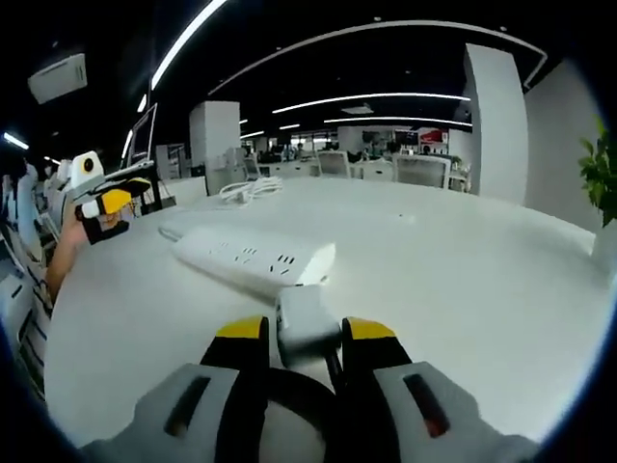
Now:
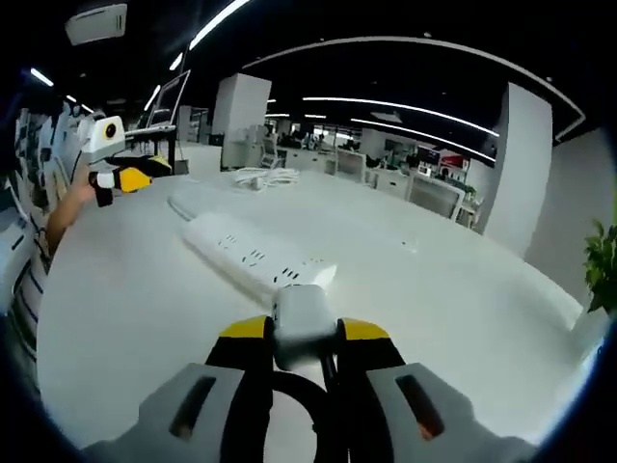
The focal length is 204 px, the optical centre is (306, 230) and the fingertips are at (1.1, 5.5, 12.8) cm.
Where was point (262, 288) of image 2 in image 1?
[259, 281]
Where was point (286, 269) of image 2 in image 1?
[281, 256]
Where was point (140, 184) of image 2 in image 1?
[123, 202]
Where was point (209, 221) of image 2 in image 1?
[199, 234]
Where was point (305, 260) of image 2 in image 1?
[300, 244]
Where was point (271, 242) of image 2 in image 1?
[263, 239]
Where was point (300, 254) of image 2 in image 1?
[294, 241]
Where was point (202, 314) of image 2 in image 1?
[203, 322]
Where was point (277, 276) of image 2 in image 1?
[272, 265]
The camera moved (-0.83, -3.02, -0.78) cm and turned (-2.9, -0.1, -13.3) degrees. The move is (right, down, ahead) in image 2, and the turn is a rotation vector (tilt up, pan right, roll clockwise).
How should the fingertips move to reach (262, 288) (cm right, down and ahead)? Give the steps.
Same point in image 1: (259, 281)
Lens distortion: small
Without the rotation = (259, 281) rotated by (2.9, 0.1, 13.3) degrees = (251, 258)
Shift in y = 258 - 288 = -30 px
Pixels from centre = 258 - 230 = 28 px
Depth = (focal length · move down - pixels from centre · move ahead) / shift = (204 · (-3.02) - 28 · (-0.78)) / (-30) = (-616.08 - (-21.84)) / (-30) = -594.24 / (-30) = 19.8 cm
Right of the camera ≈ -4.5 cm
Down from the camera ≈ 5.9 cm
Offset = (right, down, depth) - fingertips = (-4.5, 5.9, 19.8) - (1.1, 5.5, 12.8) = (-5.6, 0.4, 7.0) cm
Between the fingers? no
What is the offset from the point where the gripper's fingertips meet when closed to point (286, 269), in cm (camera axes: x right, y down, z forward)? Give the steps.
Same point in image 1: (281, 256)
Lens distortion: small
Without the rotation = (281, 256) rotated by (2.9, 0.1, 13.3) degrees = (277, 239)
Shift in y = 239 - 269 = -30 px
Pixels from centre = 239 - 230 = 9 px
Depth = (focal length · move down - pixels from centre · move ahead) / shift = (204 · (-3.02) - 9 · (-0.78)) / (-30) = (-616.08 - (-7.02)) / (-30) = -609.06 / (-30) = 20.3 cm
Right of the camera = (x - centre x) · depth / focal length = (286 - 306) · 20.3 / 204 = -2.0 cm
Down from the camera = (y - centre y) · depth / focal length = (269 - 230) · 20.3 / 204 = 3.9 cm
Offset = (right, down, depth) - fingertips = (-2.0, 3.9, 20.3) - (1.1, 5.5, 12.8) = (-3.1, -1.6, 7.5) cm
Between the fingers? no
